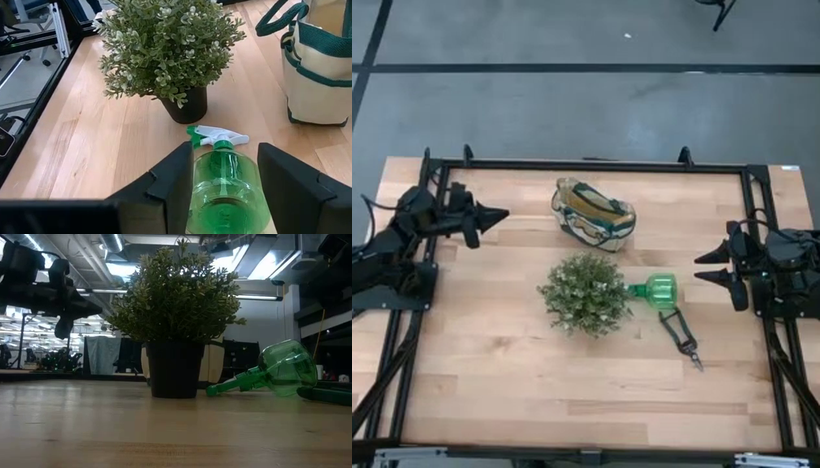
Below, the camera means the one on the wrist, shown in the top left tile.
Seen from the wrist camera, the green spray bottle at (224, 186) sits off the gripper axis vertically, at 7.5cm down.
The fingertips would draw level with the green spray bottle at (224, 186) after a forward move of 7.2cm.
